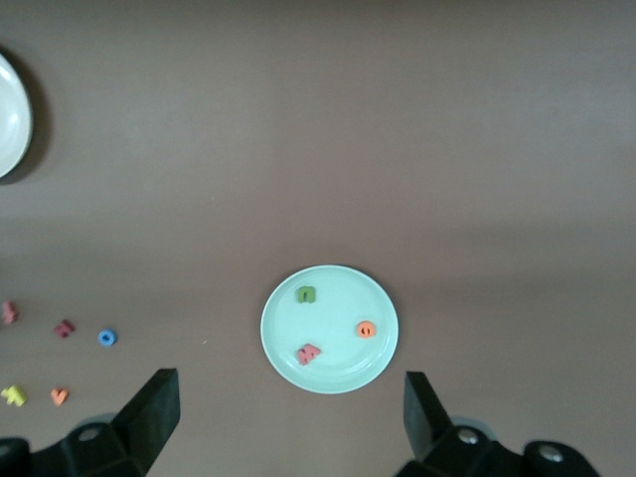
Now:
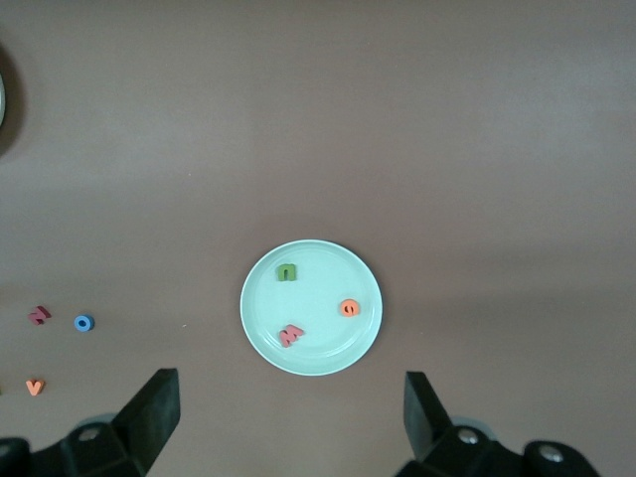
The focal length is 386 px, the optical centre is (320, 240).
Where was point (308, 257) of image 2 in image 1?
[327, 281]
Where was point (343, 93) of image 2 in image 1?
[366, 123]
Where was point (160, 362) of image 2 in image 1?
[181, 376]
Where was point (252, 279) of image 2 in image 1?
[273, 301]
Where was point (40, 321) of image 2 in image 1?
[64, 334]
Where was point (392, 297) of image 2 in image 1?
[407, 320]
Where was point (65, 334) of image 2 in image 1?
[88, 347]
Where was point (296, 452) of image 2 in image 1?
[310, 463]
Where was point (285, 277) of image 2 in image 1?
[304, 299]
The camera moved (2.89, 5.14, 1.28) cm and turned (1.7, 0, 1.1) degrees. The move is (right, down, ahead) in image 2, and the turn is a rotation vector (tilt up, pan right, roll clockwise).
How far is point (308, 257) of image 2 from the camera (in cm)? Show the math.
Same point in image 1: (327, 281)
Lens distortion: small
Corrected for the turn = (327, 281) rotated by (-1.7, 0, -1.1) degrees = (328, 292)
Shift in y = 292 − 257 = 35 px
Pixels from centre = 292 − 240 = 52 px
Depth = (focal length × move down − pixels from centre × move ahead) / shift = (386 × 5.14 − 52 × 1.28) / 35 = (1984.04 − 66.56) / 35 = 1917.48 / 35 = 54.8 cm
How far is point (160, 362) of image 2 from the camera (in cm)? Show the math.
Same point in image 1: (181, 376)
Lens distortion: small
Corrected for the turn = (181, 376) rotated by (-1.7, 0, -1.1) degrees = (182, 392)
Shift in y = 392 − 362 = 30 px
Pixels from centre = 392 − 240 = 152 px
Depth = (focal length × move down − pixels from centre × move ahead) / shift = (386 × 5.14 − 152 × 1.28) / 30 = (1984.04 − 194.56) / 30 = 1789.48 / 30 = 59.6 cm
